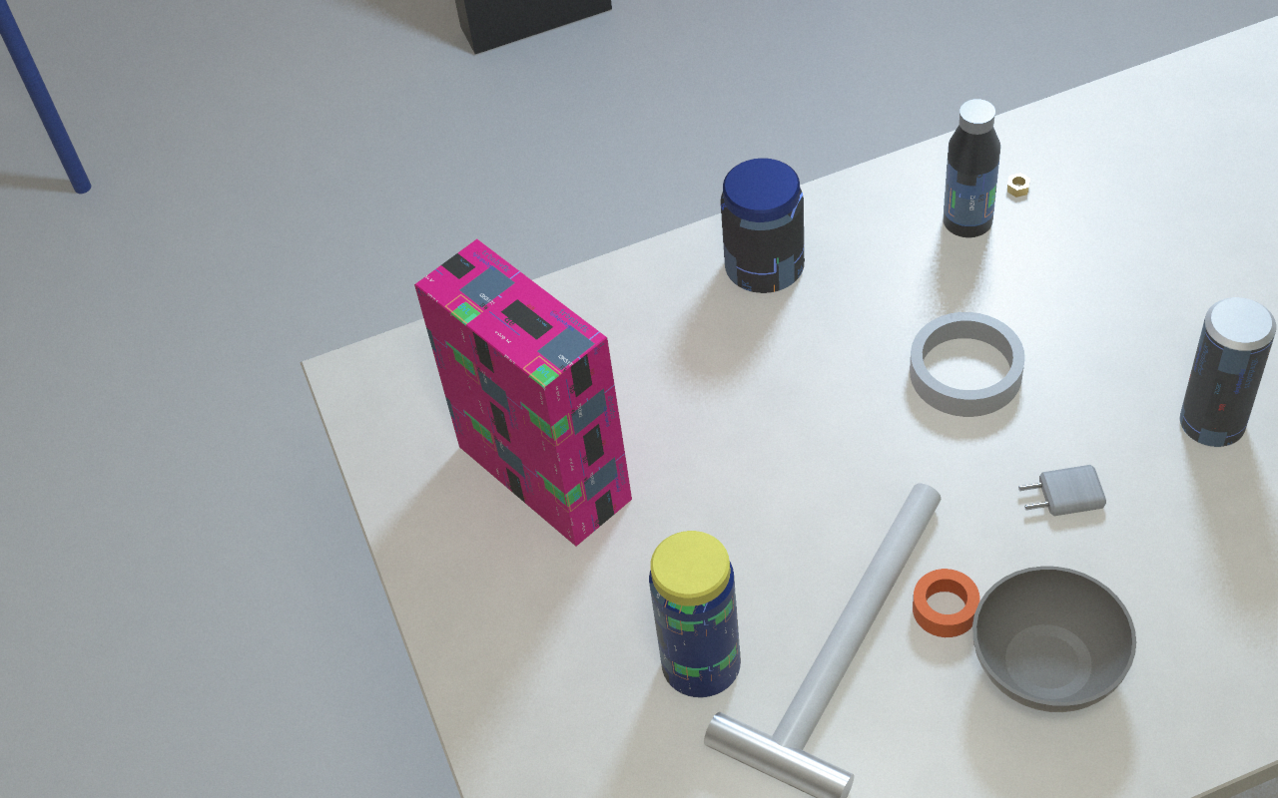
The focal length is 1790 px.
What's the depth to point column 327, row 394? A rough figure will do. 1.6 m
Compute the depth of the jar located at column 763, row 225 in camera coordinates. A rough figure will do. 1.5 m
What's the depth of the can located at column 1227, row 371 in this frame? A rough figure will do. 1.4 m
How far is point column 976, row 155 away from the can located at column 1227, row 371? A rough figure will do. 0.3 m
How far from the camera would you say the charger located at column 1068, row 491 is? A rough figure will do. 1.4 m
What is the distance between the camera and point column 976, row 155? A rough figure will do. 1.5 m
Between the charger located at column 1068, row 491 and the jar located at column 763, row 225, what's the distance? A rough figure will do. 0.3 m
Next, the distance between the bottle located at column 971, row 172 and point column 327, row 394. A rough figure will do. 0.6 m
